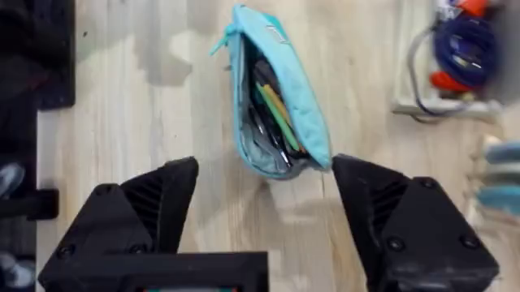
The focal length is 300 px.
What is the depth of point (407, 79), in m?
0.37
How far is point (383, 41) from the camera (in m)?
0.41
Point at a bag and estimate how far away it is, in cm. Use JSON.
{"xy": [301, 114], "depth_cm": 33.2}
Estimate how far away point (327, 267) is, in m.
0.39
